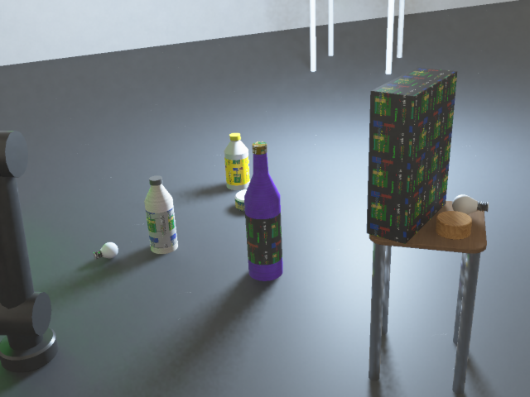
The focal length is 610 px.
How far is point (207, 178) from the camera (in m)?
1.868
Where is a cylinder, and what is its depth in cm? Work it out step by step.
Pixel: (453, 225)
Edge pixels: (437, 223), (470, 226)
Span in pixels = √((470 - 437)² + (226 - 223)²) = 33 px
True span ≈ 4.8 cm
Distance = focal length · true span / span in pixels = 610 · 4.8 / 33 = 88.7 cm
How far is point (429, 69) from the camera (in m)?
0.930
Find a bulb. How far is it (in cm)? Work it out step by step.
Pixel: (107, 251)
Edge pixels: (96, 251), (118, 249)
Span in pixels = √((118 - 96)² + (251 - 249)²) = 22 px
True span ≈ 5.1 cm
Distance = focal length · true span / span in pixels = 610 · 5.1 / 22 = 141.4 cm
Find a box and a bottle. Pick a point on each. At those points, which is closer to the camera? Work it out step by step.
Box: pixel (409, 151), depth ≈ 83.4 cm
Bottle: pixel (262, 220), depth ≈ 126.2 cm
Compare the depths: 83.4 < 126.2
Closer to the camera: box
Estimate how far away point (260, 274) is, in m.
1.318
